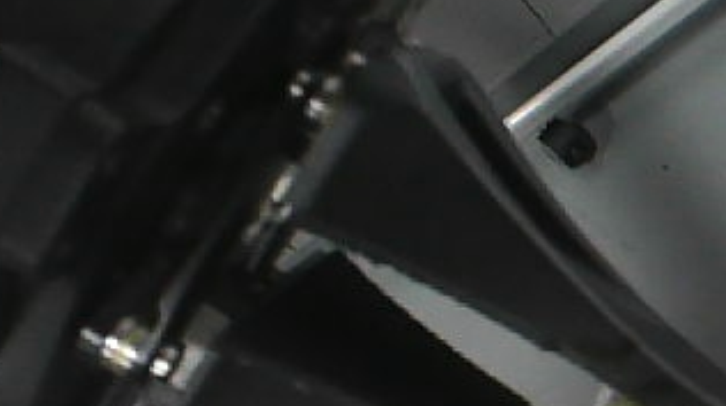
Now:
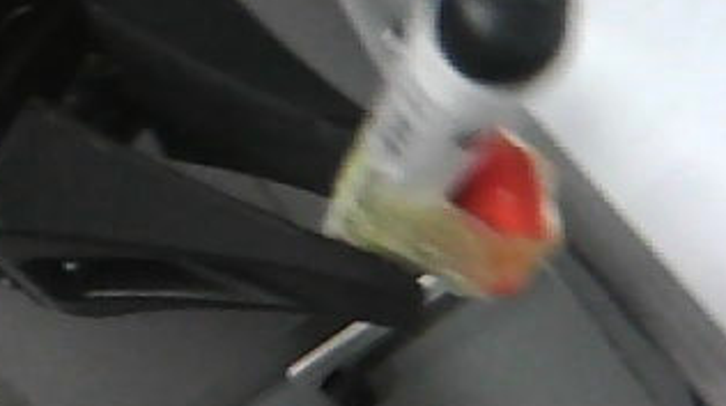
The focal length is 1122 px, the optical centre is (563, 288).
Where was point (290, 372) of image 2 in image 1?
[507, 123]
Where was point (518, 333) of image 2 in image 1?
out of view
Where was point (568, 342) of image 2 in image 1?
out of view
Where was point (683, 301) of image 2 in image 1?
out of view
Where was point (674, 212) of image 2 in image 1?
out of view
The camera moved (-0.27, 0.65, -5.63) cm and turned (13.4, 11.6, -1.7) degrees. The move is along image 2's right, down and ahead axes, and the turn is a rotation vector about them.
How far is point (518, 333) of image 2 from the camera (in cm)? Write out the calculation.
Same point in image 1: out of view, so can't triangulate
Depth by eye ≈ 138.6 cm
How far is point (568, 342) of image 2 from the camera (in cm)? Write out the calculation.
Same point in image 1: out of view, so can't triangulate
Depth by eye ≈ 135.8 cm
